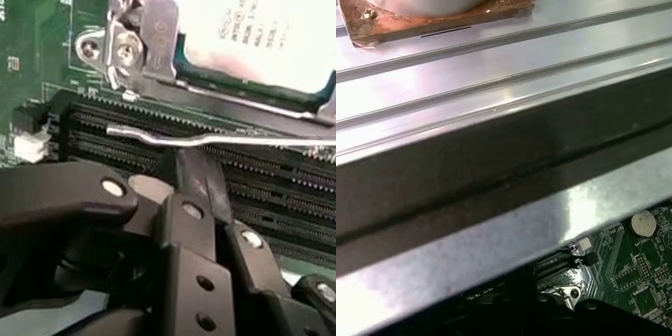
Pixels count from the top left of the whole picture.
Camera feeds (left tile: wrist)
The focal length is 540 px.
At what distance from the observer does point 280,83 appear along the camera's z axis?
0.146 meters

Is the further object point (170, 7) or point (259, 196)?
point (259, 196)

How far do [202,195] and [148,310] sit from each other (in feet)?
0.153

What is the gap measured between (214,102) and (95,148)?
0.139 ft

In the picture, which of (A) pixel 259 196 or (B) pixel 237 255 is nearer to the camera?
(B) pixel 237 255

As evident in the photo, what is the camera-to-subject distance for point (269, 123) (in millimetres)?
161

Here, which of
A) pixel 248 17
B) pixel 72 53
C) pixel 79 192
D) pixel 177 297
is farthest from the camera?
pixel 72 53

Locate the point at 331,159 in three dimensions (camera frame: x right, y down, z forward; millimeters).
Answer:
(49, -2, 163)

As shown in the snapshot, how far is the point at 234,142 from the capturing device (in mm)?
163

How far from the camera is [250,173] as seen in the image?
17.1 centimetres

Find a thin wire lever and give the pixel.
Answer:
[286,142]

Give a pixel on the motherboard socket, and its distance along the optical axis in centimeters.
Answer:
(123, 34), 15.2 centimeters

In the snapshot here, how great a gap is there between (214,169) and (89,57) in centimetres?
5.0

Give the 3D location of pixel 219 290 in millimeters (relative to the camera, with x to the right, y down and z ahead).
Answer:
(9, 22, 95)

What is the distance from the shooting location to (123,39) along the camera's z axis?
0.500 ft

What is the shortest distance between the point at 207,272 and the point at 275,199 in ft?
0.264

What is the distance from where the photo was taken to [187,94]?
0.526 ft

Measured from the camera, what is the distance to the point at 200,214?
124mm

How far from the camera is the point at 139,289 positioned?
0.358 feet
